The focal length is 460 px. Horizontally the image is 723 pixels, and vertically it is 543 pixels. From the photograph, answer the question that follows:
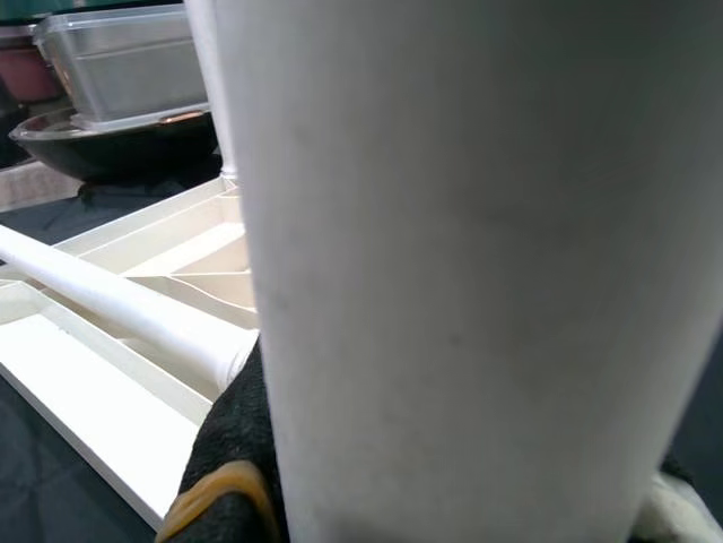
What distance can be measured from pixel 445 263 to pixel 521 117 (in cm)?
1.4

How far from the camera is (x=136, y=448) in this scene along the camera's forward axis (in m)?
0.23

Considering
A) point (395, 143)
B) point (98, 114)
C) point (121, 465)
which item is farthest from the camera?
point (98, 114)

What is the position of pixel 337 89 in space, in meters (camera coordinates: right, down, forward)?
(-0.002, -0.016, 0.041)

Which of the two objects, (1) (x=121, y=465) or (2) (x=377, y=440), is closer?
(2) (x=377, y=440)

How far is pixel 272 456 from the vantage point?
0.07 metres

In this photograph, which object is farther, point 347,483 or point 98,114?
point 98,114

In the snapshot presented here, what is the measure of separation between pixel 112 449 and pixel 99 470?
16 millimetres

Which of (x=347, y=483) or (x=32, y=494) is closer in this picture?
(x=347, y=483)

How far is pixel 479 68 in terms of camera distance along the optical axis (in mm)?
38

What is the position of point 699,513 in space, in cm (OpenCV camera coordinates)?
(4.5, 3.3, 6.2)

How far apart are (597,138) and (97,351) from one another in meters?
0.33

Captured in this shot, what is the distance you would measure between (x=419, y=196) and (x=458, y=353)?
17 millimetres

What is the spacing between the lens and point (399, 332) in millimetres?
48

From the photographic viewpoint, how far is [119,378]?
278mm

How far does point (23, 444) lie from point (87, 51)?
0.56 metres

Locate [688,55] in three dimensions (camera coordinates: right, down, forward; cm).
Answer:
(2.6, -1.7, 3.7)

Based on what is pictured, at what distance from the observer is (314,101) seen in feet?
0.14

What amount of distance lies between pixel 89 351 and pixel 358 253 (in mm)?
318

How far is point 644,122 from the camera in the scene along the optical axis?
0.04 m

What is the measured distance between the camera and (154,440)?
0.769 feet

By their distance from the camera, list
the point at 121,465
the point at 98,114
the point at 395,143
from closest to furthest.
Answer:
the point at 395,143 < the point at 121,465 < the point at 98,114

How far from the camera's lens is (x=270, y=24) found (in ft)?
0.14
